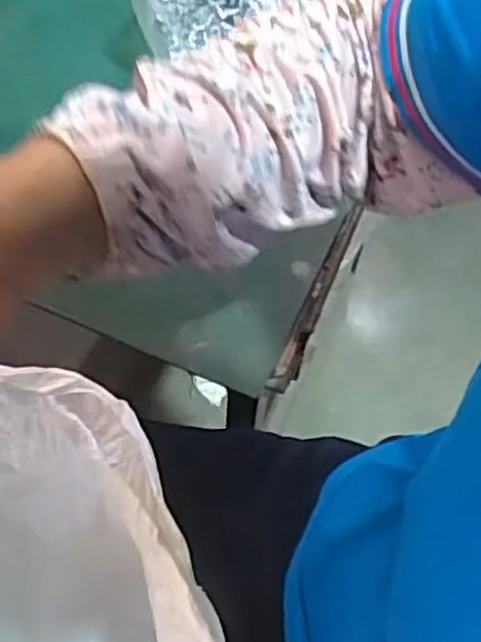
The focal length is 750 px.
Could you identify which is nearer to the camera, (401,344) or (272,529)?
(272,529)

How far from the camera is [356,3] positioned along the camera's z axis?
347 mm

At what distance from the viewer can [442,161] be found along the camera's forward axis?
13.87 inches

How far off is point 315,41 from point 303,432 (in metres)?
1.26

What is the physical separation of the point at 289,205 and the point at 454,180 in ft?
0.25

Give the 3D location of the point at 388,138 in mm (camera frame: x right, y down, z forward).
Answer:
(66, -80, 355)

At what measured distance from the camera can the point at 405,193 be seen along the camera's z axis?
373 mm

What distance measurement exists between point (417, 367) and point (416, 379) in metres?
0.03

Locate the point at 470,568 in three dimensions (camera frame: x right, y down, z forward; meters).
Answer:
(0.095, 0.103, 0.304)

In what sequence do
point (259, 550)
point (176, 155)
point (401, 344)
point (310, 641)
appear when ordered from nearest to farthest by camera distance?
point (176, 155)
point (310, 641)
point (259, 550)
point (401, 344)

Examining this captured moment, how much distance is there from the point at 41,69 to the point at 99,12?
0.314 ft

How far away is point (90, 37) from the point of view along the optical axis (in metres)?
0.69

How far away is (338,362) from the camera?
150.4 cm

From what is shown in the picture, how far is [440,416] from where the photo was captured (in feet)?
5.44

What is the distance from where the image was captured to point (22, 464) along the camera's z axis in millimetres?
499

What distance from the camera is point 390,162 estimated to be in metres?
0.36

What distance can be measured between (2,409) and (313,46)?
27.9 cm

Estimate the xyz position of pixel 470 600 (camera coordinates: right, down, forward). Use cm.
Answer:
(9.5, 11.7, 30.3)

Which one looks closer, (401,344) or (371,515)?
(371,515)

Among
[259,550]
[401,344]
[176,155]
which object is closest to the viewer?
[176,155]

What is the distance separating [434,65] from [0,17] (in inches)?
19.87

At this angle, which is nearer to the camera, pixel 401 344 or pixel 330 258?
pixel 330 258

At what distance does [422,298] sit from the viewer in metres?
1.50
